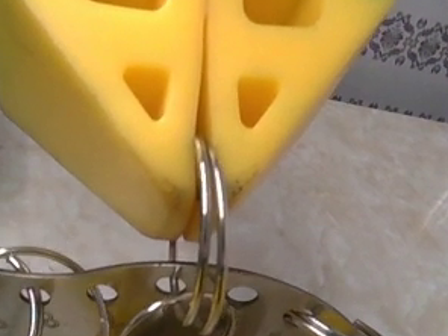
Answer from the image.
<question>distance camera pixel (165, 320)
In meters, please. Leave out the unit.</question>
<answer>0.099</answer>
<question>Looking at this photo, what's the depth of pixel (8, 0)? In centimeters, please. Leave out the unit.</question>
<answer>6.6</answer>
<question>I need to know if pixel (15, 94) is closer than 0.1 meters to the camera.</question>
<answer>Yes.</answer>
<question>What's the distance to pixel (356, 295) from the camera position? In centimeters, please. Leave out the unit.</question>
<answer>49.3</answer>
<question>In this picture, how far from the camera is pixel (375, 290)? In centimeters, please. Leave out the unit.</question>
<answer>50.8</answer>
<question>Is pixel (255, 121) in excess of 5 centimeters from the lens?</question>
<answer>Yes.</answer>
